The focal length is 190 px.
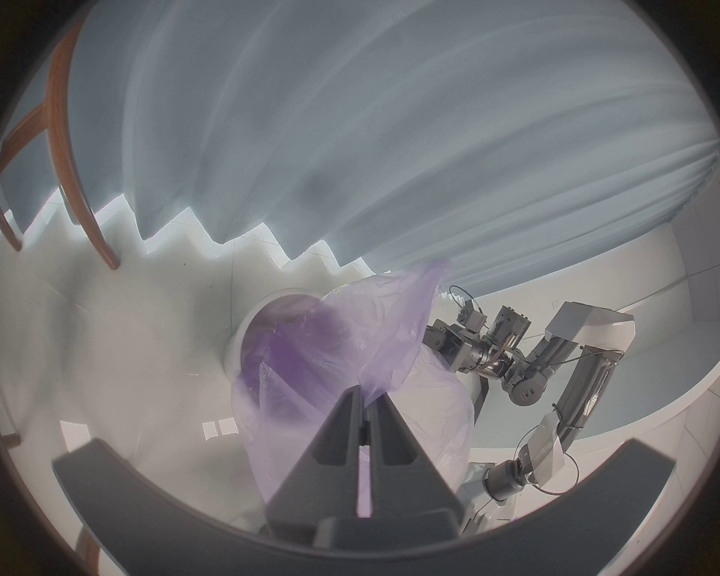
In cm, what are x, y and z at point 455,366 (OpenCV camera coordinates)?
(12.4, 10.2, 22.7)

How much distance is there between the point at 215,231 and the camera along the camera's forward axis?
0.37m

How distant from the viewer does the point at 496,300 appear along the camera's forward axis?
1740 millimetres

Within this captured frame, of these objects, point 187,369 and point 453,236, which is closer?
point 187,369

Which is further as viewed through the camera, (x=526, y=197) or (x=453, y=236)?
(x=453, y=236)

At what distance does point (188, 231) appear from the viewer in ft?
1.25

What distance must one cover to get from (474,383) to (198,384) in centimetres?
217.1

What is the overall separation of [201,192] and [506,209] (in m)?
0.79

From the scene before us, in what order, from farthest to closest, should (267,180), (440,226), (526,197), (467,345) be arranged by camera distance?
1. (440,226)
2. (526,197)
3. (267,180)
4. (467,345)

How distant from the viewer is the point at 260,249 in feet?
1.74

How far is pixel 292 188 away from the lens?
411 millimetres

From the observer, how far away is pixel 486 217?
0.51 metres

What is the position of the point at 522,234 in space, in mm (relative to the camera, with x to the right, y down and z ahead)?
(632, -212, 598)

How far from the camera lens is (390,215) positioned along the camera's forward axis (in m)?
0.53

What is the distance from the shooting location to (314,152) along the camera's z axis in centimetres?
32.5

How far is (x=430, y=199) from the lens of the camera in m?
0.46

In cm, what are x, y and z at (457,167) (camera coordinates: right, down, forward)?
(23.1, -28.6, 38.3)

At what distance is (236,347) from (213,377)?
24.7 cm

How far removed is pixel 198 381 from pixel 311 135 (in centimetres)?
52.7

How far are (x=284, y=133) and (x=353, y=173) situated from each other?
170mm

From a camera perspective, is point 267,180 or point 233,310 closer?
point 267,180

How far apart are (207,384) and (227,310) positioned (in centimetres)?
17.9

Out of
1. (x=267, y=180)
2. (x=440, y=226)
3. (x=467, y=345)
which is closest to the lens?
(x=467, y=345)
